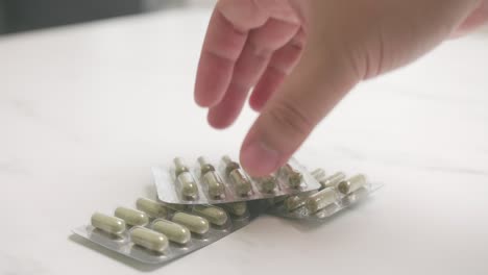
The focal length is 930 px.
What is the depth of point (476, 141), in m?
0.581
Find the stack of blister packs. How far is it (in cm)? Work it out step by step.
Position in the image: (217, 206)
Edges: (77, 233), (377, 185)
Span in the image = √((377 - 77)² + (233 - 185)²) = 304 px
Physical span ≈ 14.6 cm
Distance from the camera = focal length · physical span / span in the image = 930 · 14.6 / 304 = 44.7 cm
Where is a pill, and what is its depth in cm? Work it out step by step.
Position in the image: (149, 239)
Edges: (130, 232), (167, 246)
Span in the image = √((167 - 130)² + (246 - 232)²) = 40 px
Physical span ≈ 1.7 cm
Distance from the camera = focal length · physical span / span in the image = 930 · 1.7 / 40 = 39.5 cm
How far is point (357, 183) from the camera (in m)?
0.470
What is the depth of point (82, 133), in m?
0.572
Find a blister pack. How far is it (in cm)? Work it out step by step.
Position in the image: (165, 229)
Edges: (73, 231), (257, 215)
Span in the image = √((257 - 73)² + (231 - 215)²) = 185 px
Physical span ≈ 8.3 cm
Distance from the camera = focal length · physical span / span in the image = 930 · 8.3 / 185 = 41.7 cm
